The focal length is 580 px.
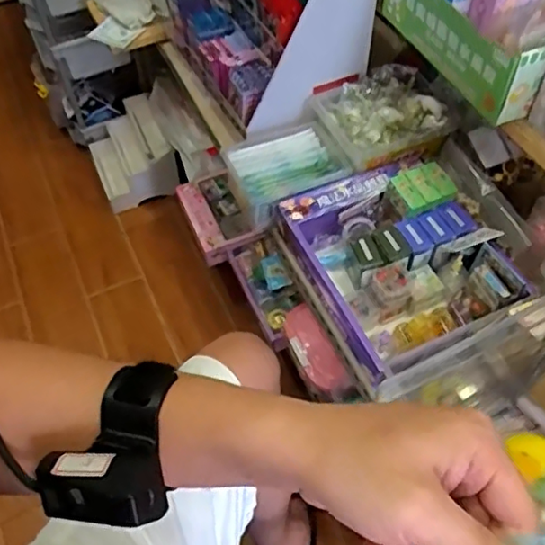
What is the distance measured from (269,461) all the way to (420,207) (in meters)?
0.61

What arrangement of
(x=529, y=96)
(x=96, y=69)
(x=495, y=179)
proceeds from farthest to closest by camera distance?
(x=96, y=69)
(x=495, y=179)
(x=529, y=96)

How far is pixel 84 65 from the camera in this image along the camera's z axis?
148.9cm

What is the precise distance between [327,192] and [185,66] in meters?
0.53

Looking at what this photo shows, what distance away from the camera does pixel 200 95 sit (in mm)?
1204

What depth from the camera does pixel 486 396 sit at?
2.277ft

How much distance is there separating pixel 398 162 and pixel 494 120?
217mm

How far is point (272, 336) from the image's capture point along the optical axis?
115.6cm

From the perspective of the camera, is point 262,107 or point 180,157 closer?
point 262,107

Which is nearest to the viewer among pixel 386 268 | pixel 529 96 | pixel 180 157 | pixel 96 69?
pixel 529 96

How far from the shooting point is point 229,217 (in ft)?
4.25

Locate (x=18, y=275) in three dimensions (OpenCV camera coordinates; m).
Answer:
(-0.694, 0.008, 1.576)

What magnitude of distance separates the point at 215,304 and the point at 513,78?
900 mm

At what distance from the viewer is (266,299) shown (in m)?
1.19

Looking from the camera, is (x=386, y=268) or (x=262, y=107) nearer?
(x=386, y=268)

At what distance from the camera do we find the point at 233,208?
1.30m

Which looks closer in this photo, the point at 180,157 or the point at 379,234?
the point at 379,234

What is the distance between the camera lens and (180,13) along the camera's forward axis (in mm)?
1130

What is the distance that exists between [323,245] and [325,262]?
26 mm

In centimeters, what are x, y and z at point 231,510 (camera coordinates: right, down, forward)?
(-4.6, 26.6, 66.8)

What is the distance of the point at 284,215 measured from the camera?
34.89 inches

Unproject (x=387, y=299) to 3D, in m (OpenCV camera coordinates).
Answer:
(0.156, 0.037, 0.809)

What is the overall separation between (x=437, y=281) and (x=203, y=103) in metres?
0.63
